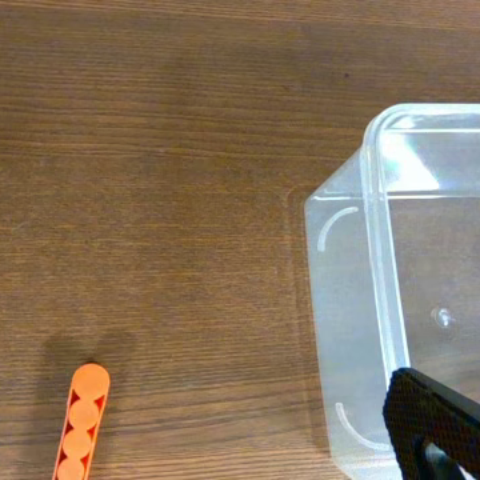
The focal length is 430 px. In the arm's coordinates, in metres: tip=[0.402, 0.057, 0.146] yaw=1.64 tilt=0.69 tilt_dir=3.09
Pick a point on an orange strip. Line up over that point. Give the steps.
Orange strip: at (90, 384)
Going straight down, the gripper lands at: (154, 361)
Error right in the image ~ -0.034 m
Error up in the image ~ -0.010 m
Image right, in the arm's axes = (cos(yaw), sin(yaw)) = (cos(1.64), sin(1.64)) = (-0.069, 0.998)
Image up, in the arm's axes = (-sin(yaw), cos(yaw)) = (-0.998, -0.069)
Move = error right * image right + error up * image up = -0.034 * (-0.069, 0.998) + (-0.010) * (-0.998, -0.069) = (0.012, -0.033) m
Target = tip + move = (0.402, 0.057) + (0.012, -0.033) = (0.414, 0.024) m
Length of the move = sqrt(0.012**2 + (-0.033)**2) = 0.035 m
Lined up before the move (within 0.02 m)? 0.035 >= 0.02, so no
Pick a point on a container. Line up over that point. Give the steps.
Container: at (456, 218)
Going straight down, the gripper lands at: (154, 361)
Error right in the image ~ 0.200 m
Error up in the image ~ 0.093 m
Image right, in the arm's axes = (cos(yaw), sin(yaw)) = (cos(1.64), sin(1.64)) = (-0.069, 0.998)
Image up, in the arm's axes = (-sin(yaw), cos(yaw)) = (-0.998, -0.069)
Move = error right * image right + error up * image up = 0.200 * (-0.069, 0.998) + 0.093 * (-0.998, -0.069) = (-0.107, 0.193) m
Target = tip + move = (0.402, 0.057) + (-0.107, 0.193) = (0.295, 0.250) m
Length of the move = sqrt((-0.107)**2 + 0.193**2) = 0.221 m
Lined up before the move (within 0.02 m)? 0.221 >= 0.02, so no
